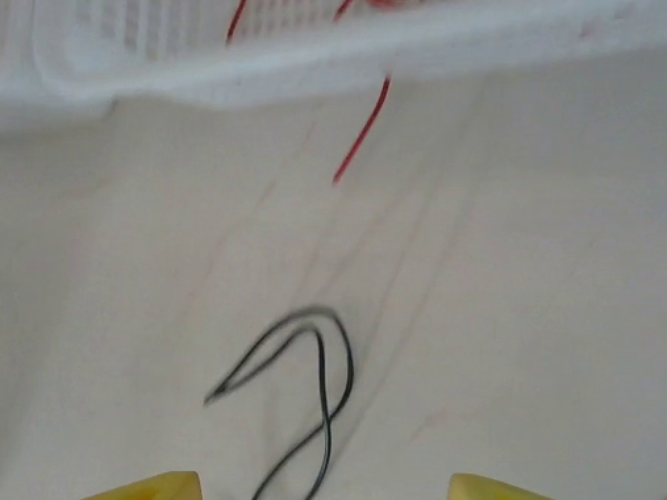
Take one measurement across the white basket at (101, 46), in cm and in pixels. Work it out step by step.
True size: about 27.8 cm
Opposite edges: (36, 52), (607, 52)
Size in the image = 607 - 36 = 571 px
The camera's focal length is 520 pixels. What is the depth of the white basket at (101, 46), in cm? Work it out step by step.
Depth = focal length * true size / size in the image = 520 * 27.8 / 571 = 25.3 cm
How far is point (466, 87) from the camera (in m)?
0.273
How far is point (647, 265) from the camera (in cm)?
23.4
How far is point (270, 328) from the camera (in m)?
0.309
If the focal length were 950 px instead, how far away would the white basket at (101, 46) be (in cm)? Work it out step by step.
Depth = focal length * true size / size in the image = 950 * 27.8 / 571 = 46.3 cm
